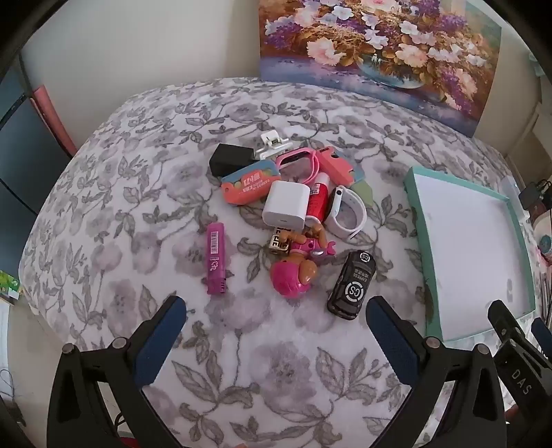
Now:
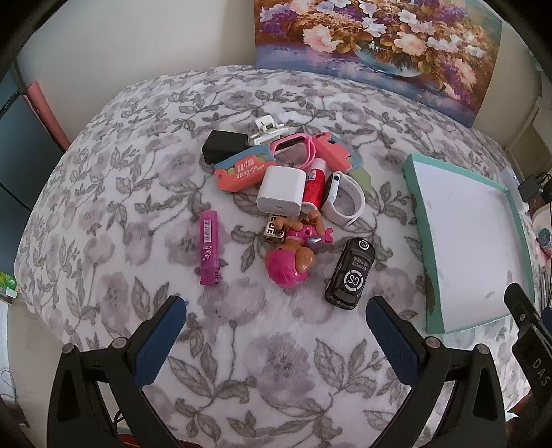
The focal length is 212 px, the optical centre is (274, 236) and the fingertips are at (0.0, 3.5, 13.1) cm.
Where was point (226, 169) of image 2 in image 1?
[233, 183]
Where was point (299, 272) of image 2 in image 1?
[303, 283]
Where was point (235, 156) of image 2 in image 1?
[241, 171]
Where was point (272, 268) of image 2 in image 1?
[277, 279]
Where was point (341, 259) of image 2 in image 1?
[342, 271]
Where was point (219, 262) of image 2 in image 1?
[226, 272]
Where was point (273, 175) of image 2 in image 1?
[278, 190]
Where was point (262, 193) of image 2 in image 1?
[268, 207]
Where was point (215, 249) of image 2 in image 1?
[221, 260]
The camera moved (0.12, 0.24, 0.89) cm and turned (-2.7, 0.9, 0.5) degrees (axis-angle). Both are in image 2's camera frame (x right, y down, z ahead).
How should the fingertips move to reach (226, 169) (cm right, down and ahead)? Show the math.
In image 1: (233, 183)
Lens distortion: small
Corrected for the turn = (233, 183) rotated by (2.7, -0.9, -0.5) degrees = (228, 172)
Disparity in y = 172 − 169 = 3 px, too small to triangulate
Depth ≈ 23.0 cm
Right of the camera ≈ -5.6 cm
Down from the camera ≈ -7.7 cm
Offset = (right, down, depth) − fingertips = (-5.6, -7.7, 23.0) − (0.0, 3.5, 13.1) = (-5.6, -11.2, 9.9) cm
If I closed now, would that point be between the fingertips? no
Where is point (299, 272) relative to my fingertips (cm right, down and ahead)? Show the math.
In image 1: (303, 283)
Lens distortion: small
Corrected for the turn = (303, 283) rotated by (2.7, -0.9, -0.5) degrees = (300, 272)
Disparity in x = 300 − 299 = 1 px, too small to triangulate
Depth ≈ 17.5 cm
Right of the camera = (x − centre x) × depth / focal length = (299 − 274) × 17.5 / 212 = 2.1 cm
Down from the camera = (y − centre y) × depth / focal length = (272 − 236) × 17.5 / 212 = 3.0 cm
Offset = (right, down, depth) − fingertips = (2.1, 3.0, 17.5) − (0.0, 3.5, 13.1) = (2.1, -0.5, 4.4) cm
If I closed now, would that point be between the fingertips? no
